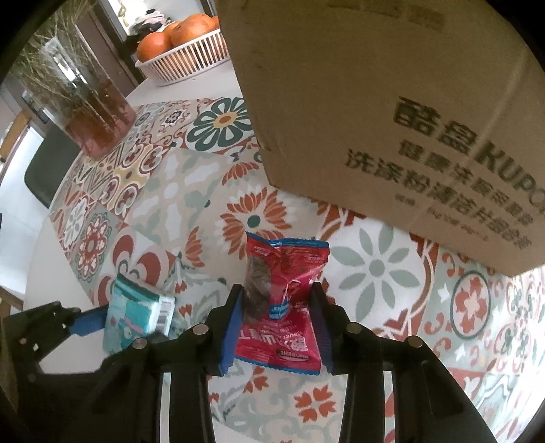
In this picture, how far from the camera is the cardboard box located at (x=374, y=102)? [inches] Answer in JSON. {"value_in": 2.3}
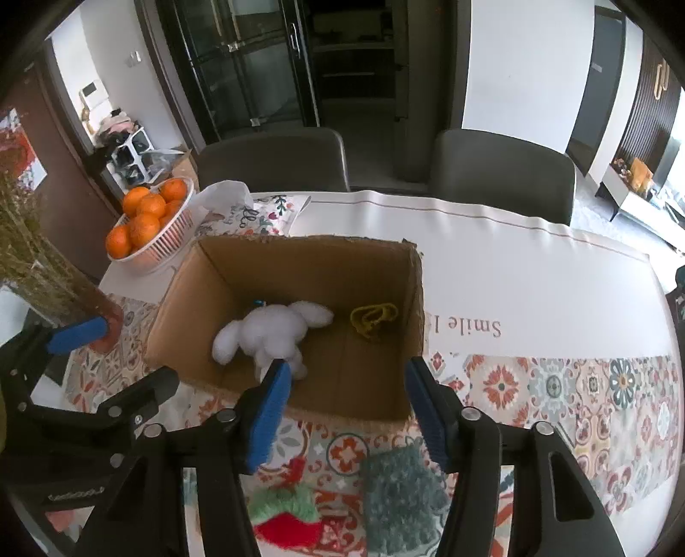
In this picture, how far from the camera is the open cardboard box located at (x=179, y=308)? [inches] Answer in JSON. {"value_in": 9.2}
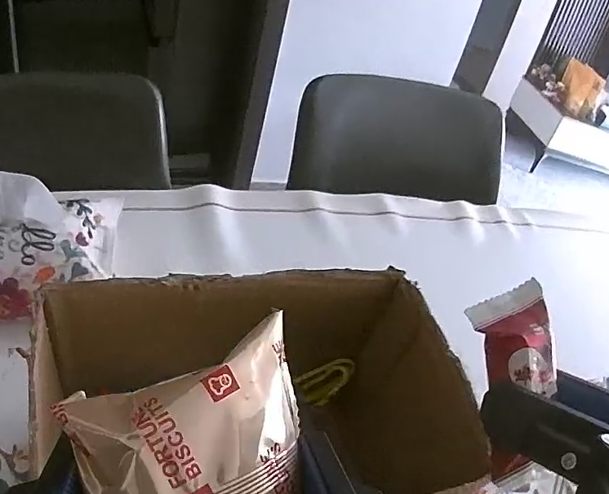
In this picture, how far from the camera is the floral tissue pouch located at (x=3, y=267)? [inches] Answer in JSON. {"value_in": 14.1}
